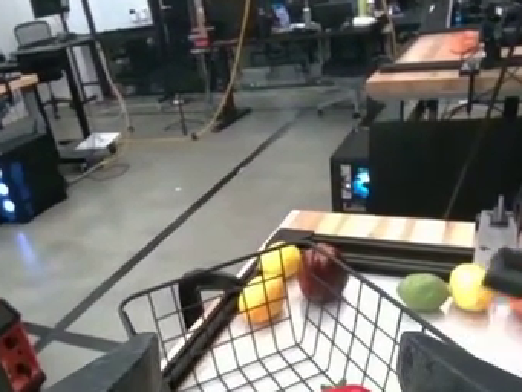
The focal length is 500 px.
> Which of the two, the computer tower at (25, 182) or the round yellow fruit at (470, 296), is further from the camera?
the computer tower
> How far back from the lens is the round green pebbled fruit at (423, 288)?
approximately 59.7 cm
> Teleop here, how wide is the round green pebbled fruit at (423, 288) so I can set the jaws?
approximately 5.2 cm
> Can you estimate how far the round green pebbled fruit at (423, 288) is from the computer tower at (25, 182)?
approximately 329.1 cm
